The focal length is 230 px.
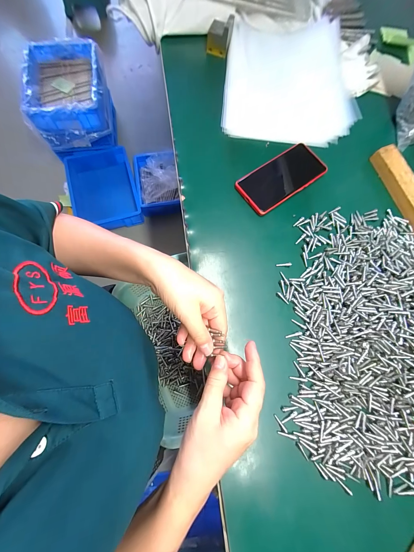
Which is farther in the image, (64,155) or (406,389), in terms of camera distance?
(64,155)

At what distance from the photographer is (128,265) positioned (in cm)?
26.3

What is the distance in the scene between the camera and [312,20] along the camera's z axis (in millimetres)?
480

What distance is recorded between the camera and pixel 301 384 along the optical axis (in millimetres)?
322

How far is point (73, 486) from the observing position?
0.153 metres

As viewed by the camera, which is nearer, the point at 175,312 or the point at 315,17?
the point at 175,312

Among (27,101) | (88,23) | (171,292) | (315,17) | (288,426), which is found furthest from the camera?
(88,23)

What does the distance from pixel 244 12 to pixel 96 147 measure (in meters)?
0.859

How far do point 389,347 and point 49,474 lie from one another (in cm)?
39.3

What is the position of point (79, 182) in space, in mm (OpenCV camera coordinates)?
(-670, -494, 1195)

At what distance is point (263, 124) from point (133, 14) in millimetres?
334

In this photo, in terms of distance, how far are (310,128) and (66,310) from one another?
2.194 feet

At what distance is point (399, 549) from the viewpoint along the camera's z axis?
27.8cm

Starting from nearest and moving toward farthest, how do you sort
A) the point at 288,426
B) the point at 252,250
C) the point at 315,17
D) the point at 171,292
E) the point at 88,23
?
the point at 171,292, the point at 288,426, the point at 252,250, the point at 315,17, the point at 88,23

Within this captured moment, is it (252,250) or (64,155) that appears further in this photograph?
(64,155)

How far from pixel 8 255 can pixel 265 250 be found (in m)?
0.324

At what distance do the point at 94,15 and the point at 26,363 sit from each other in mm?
1918

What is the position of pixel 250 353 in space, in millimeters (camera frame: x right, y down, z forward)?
(46, 83, 242)

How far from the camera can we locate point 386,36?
0.507 metres

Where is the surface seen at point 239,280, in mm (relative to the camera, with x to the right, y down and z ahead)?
(53, 7, 366)

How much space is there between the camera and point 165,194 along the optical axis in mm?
1110

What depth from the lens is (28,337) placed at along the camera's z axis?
0.537 feet

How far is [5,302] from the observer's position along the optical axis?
16.1cm
